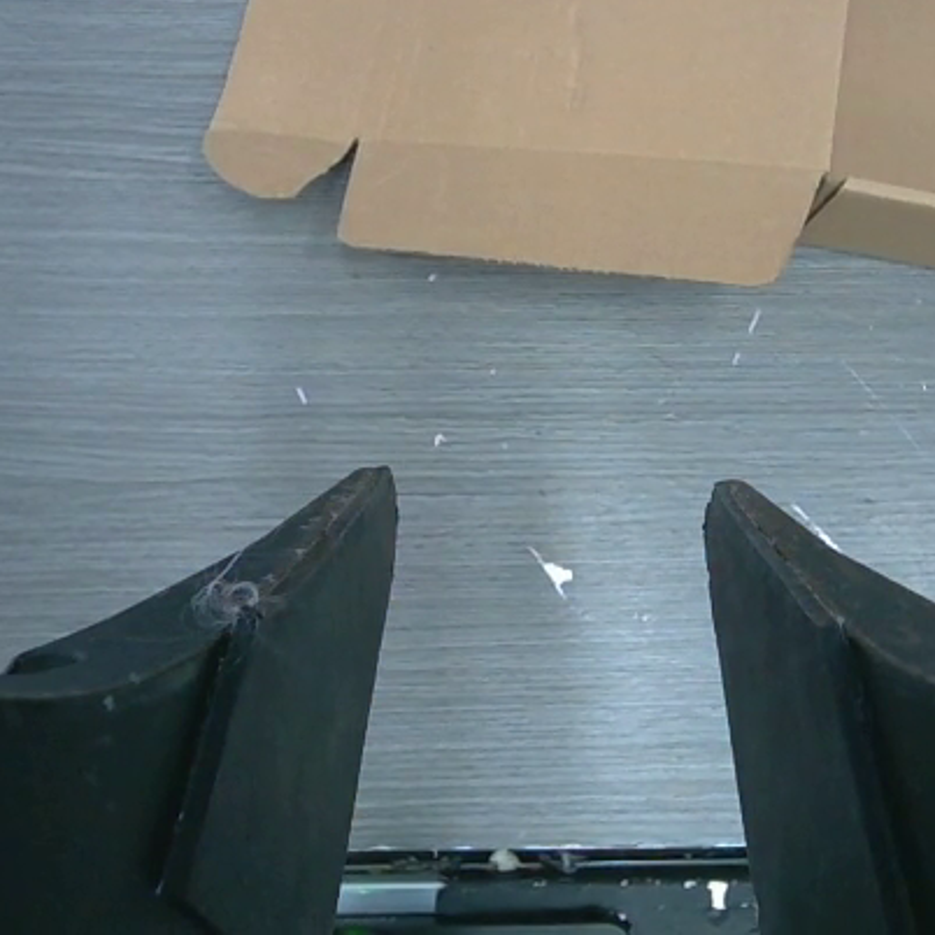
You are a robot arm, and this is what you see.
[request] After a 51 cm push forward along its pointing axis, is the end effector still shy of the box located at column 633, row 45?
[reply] No
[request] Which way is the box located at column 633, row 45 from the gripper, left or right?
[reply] Right
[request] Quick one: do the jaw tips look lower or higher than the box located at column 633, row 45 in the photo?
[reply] Lower
